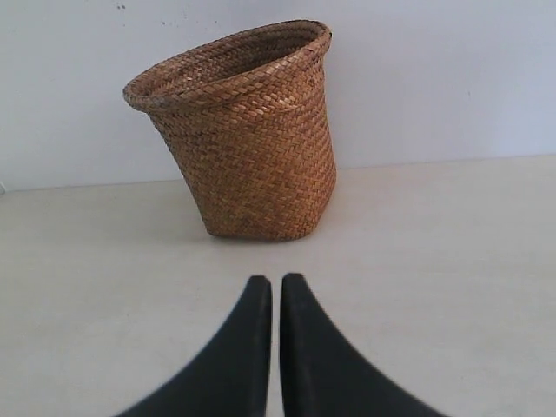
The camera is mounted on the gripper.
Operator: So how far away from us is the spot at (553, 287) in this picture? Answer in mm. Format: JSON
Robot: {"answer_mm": 392}
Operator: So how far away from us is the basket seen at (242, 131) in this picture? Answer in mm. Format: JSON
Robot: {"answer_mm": 466}
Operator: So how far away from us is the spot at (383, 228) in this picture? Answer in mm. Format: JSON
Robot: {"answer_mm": 537}
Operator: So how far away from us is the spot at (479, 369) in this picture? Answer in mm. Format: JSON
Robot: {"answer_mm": 341}
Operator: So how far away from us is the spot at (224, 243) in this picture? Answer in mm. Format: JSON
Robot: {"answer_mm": 602}
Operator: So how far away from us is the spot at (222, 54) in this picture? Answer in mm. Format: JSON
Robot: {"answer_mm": 664}
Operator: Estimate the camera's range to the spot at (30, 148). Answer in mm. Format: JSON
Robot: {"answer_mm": 932}
